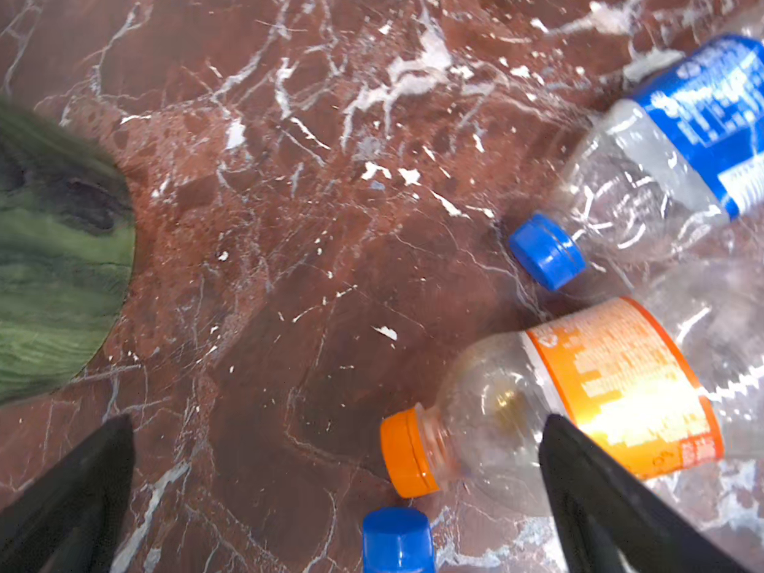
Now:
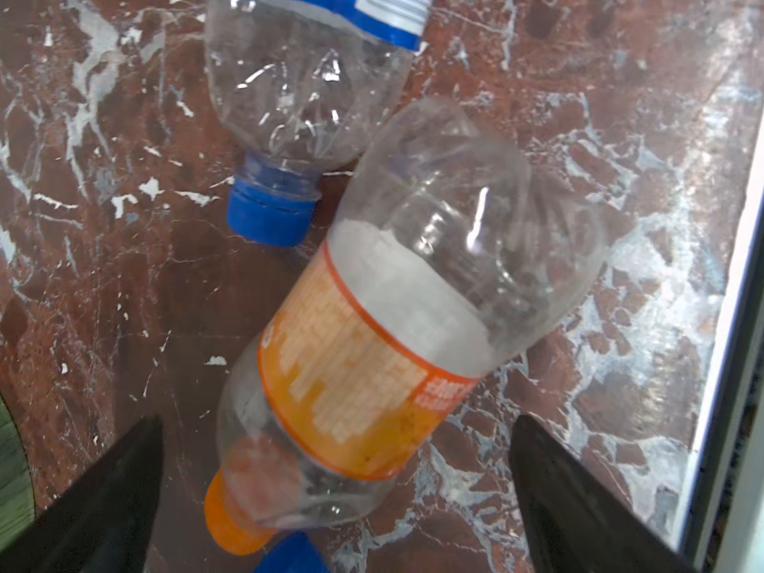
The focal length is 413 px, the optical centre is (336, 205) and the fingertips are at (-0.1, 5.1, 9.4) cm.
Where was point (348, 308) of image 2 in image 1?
[670, 356]
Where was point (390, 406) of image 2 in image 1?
[666, 438]
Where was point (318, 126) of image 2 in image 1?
[633, 227]
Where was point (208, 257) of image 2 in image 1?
[431, 253]
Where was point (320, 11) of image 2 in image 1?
[685, 164]
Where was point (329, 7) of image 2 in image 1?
[694, 165]
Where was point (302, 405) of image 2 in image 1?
[592, 401]
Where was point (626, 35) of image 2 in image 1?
out of view
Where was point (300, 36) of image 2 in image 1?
[661, 168]
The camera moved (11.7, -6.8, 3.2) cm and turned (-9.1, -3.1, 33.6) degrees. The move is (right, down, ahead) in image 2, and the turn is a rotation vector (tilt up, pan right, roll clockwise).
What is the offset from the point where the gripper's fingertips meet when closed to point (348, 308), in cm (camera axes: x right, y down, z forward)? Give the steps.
Match in image 1: (670, 356)
Lens distortion: small
Corrected for the turn = (670, 356) rotated by (9.1, 3.1, -33.6) degrees = (716, 73)
Shift in x = 716 - 348 = 368 px
Pixels from centre = 716 - 336 = 380 px
Depth = (focal length * move right - pixels from centre * move ahead) / shift = (413 * 11.7 - 380 * 3.2) / 368 = (4832.1 - 1216) / 368 = 3616.1 / 368 = 9.8 cm
Right of the camera = (x - centre x) * depth / focal length = (348 - 336) * 9.8 / 413 = 0.3 cm
Down from the camera = (y - centre y) * depth / focal length = (308 - 205) * 9.8 / 413 = 2.4 cm
From the fingertips = (right, down, depth) - fingertips = (0.3, 2.4, 9.8) - (-0.1, 5.1, 9.4) = (0.4, -2.7, 0.4) cm
Would closing now pinch that exact spot? no
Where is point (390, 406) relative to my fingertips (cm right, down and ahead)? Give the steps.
Match in image 1: (666, 438)
Lens distortion: small
Corrected for the turn = (666, 438) rotated by (9.1, 3.1, -33.6) degrees = (748, 147)
Shift in x = 748 - 390 = 358 px
Pixels from centre = 748 - 336 = 412 px
Depth = (focal length * move right - pixels from centre * move ahead) / shift = (413 * 11.7 - 412 * 3.2) / 358 = (4832.1 - 1318.4) / 358 = 3513.7 / 358 = 9.8 cm
Right of the camera ≈ 1.3 cm
Down from the camera ≈ 4.5 cm
From the fingertips = (right, down, depth) - fingertips = (1.3, 4.5, 9.8) - (-0.1, 5.1, 9.4) = (1.4, -0.6, 0.4) cm
Would closing now pinch that exact spot? maybe
